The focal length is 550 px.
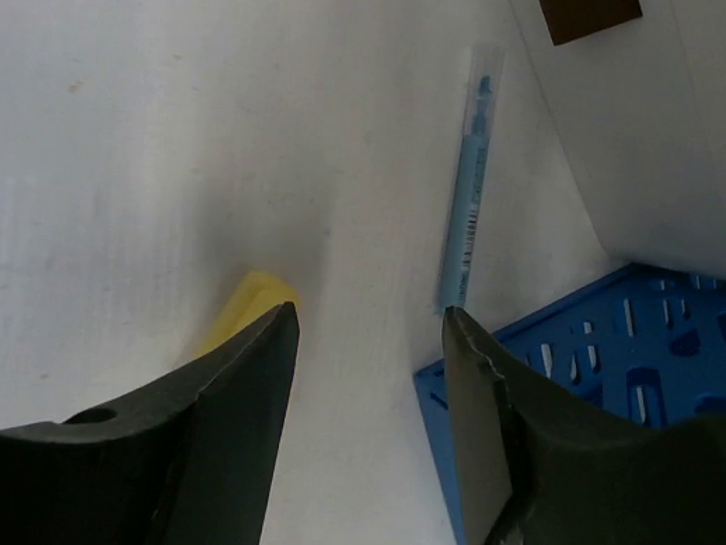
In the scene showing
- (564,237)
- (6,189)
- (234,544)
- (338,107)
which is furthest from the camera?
(564,237)

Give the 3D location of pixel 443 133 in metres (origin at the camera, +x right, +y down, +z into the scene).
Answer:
(0.035, -0.060, 0.234)

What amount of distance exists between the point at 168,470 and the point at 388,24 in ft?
0.64

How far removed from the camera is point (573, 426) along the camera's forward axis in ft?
0.23

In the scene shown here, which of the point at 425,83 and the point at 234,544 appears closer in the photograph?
the point at 234,544

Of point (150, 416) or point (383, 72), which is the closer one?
point (150, 416)

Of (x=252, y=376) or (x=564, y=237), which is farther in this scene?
(x=564, y=237)

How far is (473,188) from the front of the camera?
0.23 metres

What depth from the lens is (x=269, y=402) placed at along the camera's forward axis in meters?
0.12

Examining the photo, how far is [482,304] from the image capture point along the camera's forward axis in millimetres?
257

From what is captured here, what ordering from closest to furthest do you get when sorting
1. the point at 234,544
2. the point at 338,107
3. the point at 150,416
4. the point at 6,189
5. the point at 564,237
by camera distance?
the point at 150,416 → the point at 234,544 → the point at 6,189 → the point at 338,107 → the point at 564,237

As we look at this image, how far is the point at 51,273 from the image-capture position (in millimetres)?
187

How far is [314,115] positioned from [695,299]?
183 mm

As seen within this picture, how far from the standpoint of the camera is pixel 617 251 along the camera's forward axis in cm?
27.3

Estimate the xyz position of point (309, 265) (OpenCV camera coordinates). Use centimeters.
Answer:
(-2.1, -0.3, 22.1)

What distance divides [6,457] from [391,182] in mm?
194

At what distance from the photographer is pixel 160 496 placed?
0.222 feet

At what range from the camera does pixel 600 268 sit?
0.28 metres

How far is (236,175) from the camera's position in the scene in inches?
8.04

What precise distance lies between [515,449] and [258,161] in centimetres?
16.4

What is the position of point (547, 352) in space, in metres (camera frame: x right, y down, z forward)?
(0.083, 0.036, 0.243)

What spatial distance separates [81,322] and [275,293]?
0.07 metres

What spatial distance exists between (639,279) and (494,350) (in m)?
0.20
